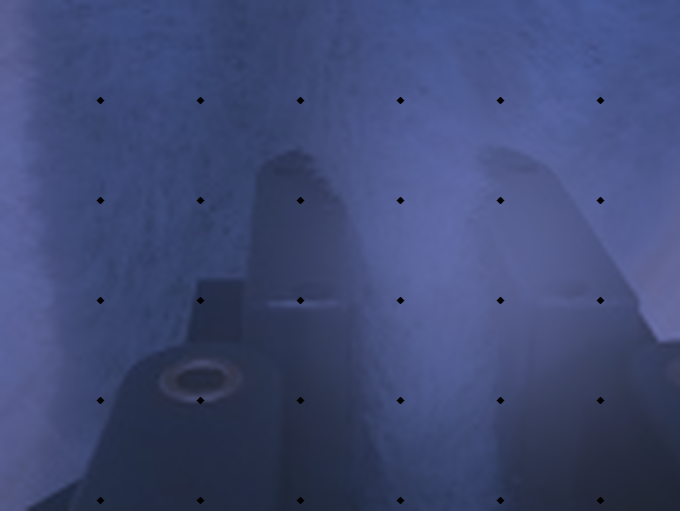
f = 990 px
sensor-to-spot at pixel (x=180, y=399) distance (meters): 0.08
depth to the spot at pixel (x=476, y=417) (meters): 0.10
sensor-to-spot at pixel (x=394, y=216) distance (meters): 0.11
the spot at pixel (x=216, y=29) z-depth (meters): 0.14
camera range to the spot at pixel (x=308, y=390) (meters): 0.09
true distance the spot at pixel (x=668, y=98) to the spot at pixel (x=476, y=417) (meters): 0.08
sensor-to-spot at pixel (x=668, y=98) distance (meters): 0.15
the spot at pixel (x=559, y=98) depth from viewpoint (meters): 0.14
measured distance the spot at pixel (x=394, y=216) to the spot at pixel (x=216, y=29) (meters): 0.05
